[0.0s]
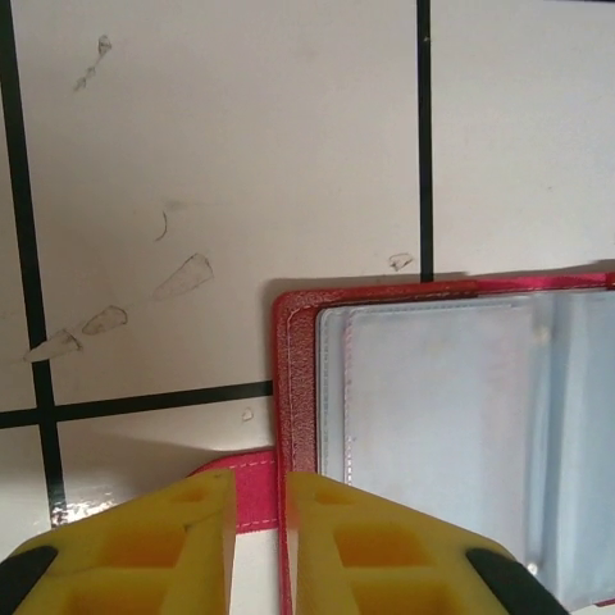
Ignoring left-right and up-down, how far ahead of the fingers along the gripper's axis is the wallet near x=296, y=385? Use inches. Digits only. 1.4
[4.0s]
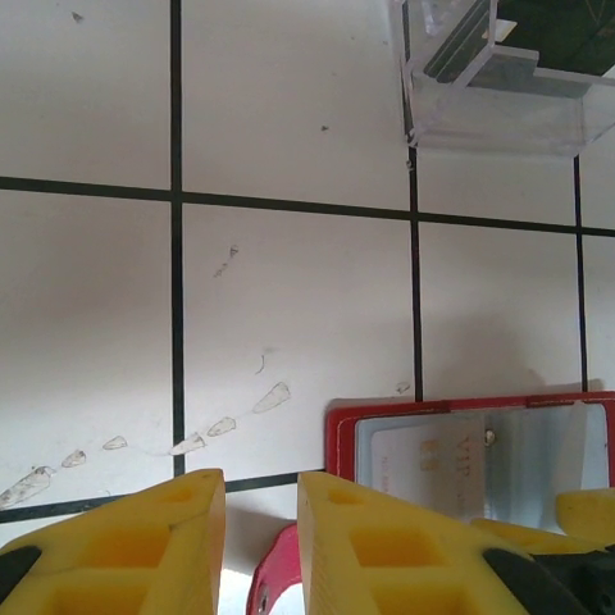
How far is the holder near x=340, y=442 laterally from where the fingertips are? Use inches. 1.2 to the right
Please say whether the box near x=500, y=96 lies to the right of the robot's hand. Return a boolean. True
